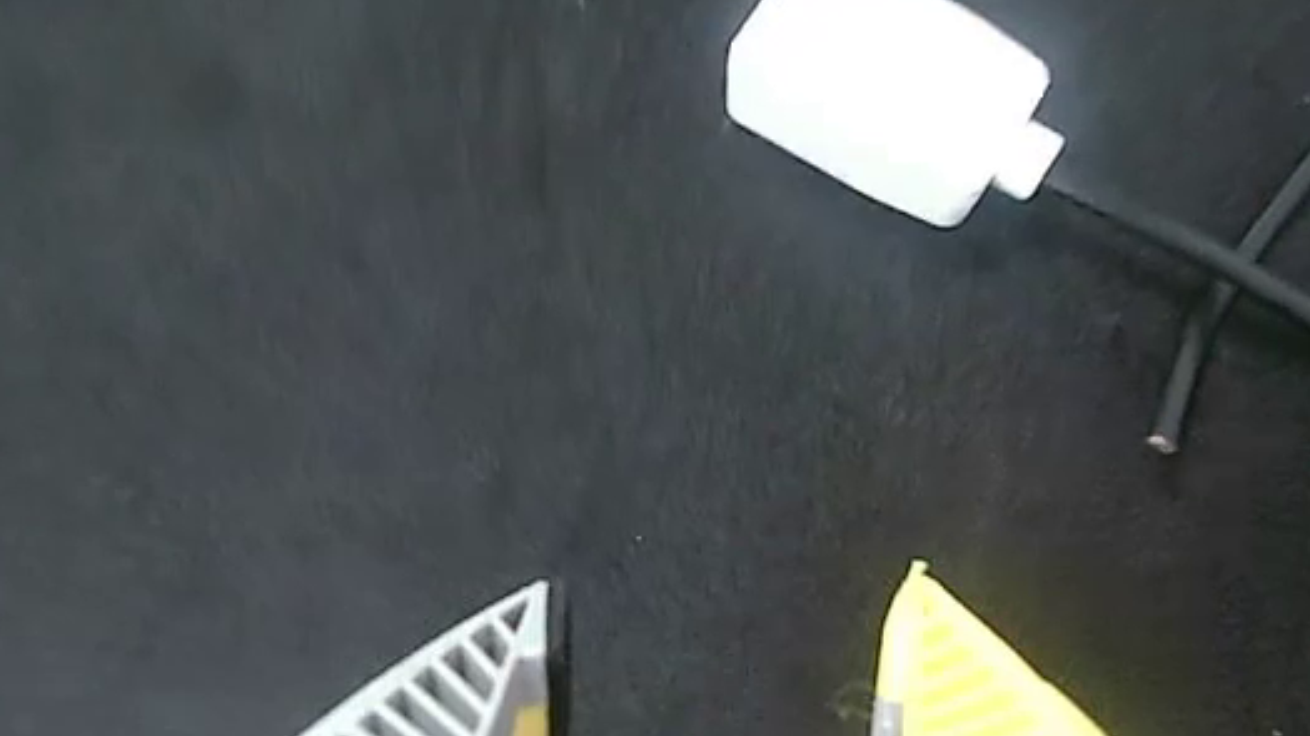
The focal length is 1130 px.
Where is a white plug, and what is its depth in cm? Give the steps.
Position in the image: (862, 71)
Edge pixels: (753, 10), (1044, 175)
Span in the image = sqrt((1044 - 753)^2 + (175 - 10)^2) = 335 px
Real span ≈ 5.6 cm
Distance = focal length * real span / span in the image = 1130 * 5.6 / 335 = 18.9 cm
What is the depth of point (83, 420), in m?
0.205
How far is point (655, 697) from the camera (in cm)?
18.8
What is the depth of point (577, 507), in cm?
19.6
